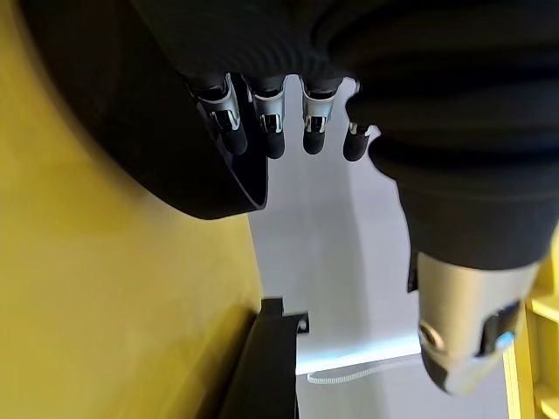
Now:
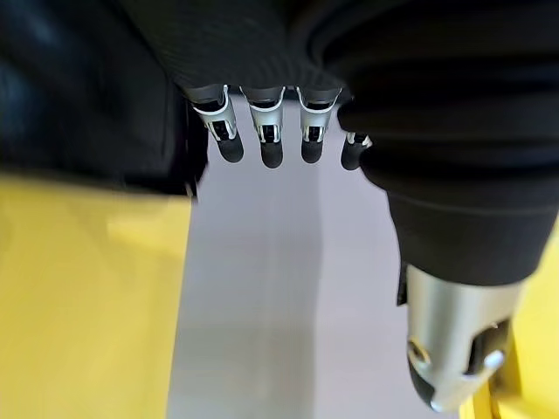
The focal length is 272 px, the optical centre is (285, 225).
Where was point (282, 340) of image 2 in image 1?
[331, 216]
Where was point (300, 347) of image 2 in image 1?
[347, 220]
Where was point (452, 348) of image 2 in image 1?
on the gripper
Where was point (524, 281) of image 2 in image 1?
on the gripper
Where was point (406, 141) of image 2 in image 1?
on the gripper
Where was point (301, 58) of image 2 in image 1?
on the gripper
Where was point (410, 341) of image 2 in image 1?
on the gripper
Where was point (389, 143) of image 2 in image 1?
on the gripper
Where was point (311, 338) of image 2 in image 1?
[356, 210]
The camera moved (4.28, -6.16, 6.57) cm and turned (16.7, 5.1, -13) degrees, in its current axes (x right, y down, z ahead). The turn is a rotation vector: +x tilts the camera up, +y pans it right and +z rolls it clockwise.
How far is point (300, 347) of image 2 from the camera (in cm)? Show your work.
Match in image 1: (347, 220)
Lens distortion: small
Without the rotation = (347, 220) rotated by (-16.7, -5.1, 13) degrees = (315, 312)
Parallax in y = 312 - 347 = -35 px
Pixels from centre = 312 - 225 = 87 px
Depth = (focal length * move down - pixels from centre * move ahead) / parallax = (272 * (-6.16) - 87 * 6.57) / (-35) = (-1675.52 - 571.59) / (-35) = -2247.11 / (-35) = 64.2 cm
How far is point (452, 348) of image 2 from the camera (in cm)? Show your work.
Match in image 1: it moves with the camera, so can't triangulate
Estimated depth ~ 7.6 cm
